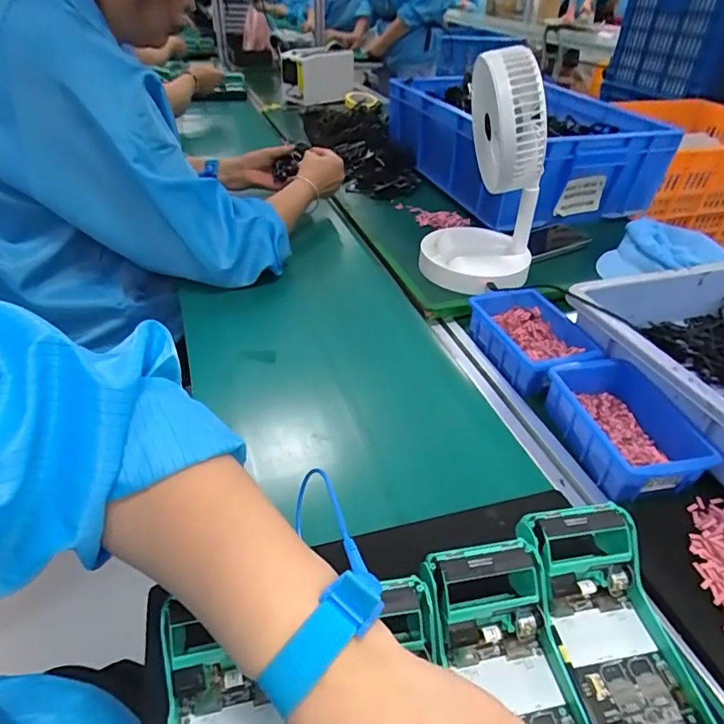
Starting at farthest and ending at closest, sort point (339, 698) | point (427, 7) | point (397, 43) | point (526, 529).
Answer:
point (397, 43) → point (427, 7) → point (526, 529) → point (339, 698)

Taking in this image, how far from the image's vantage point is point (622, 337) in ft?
1.679

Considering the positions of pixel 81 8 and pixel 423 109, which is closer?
pixel 81 8

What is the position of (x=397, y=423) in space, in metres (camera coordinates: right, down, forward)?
(0.070, 0.122, 0.988)

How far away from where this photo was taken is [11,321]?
244 mm

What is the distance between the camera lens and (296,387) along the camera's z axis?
917 mm

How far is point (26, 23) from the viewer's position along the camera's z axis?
20.52 inches

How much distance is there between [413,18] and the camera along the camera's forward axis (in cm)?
179.4

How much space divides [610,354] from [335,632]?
0.443 metres

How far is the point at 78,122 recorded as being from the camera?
1.820 ft

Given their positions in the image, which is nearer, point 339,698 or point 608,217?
point 339,698

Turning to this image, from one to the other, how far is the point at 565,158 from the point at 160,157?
57.3cm

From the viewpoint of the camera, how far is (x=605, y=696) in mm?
308

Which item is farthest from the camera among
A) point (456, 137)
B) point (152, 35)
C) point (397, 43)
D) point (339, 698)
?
point (397, 43)

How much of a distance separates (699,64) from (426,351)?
1.152 metres

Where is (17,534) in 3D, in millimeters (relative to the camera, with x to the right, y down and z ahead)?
(-166, 83, 241)

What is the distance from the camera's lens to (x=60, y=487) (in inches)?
9.47

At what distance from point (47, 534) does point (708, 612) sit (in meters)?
0.431

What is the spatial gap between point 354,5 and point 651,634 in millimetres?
2429

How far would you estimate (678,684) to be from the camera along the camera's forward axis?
1.038 ft

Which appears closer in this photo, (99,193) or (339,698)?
(339,698)

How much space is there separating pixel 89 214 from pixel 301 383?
0.433 metres

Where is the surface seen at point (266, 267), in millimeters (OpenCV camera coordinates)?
(-135, -134, 703)
